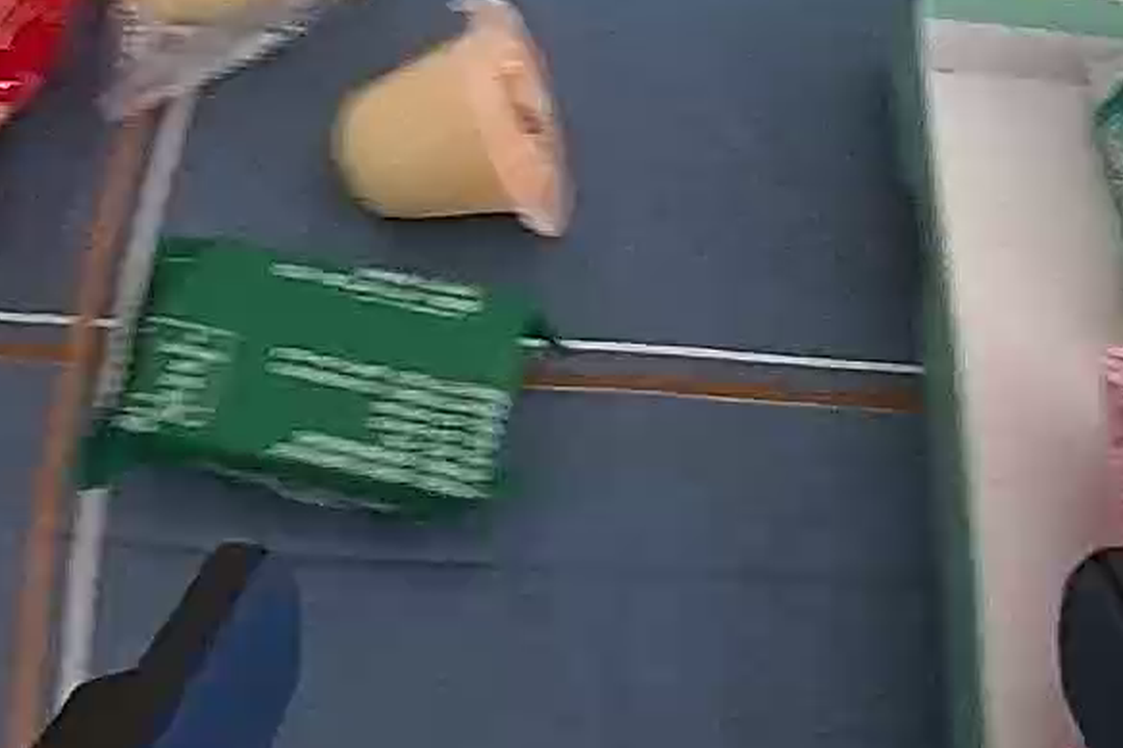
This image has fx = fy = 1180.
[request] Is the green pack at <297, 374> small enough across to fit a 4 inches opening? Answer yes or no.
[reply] Yes
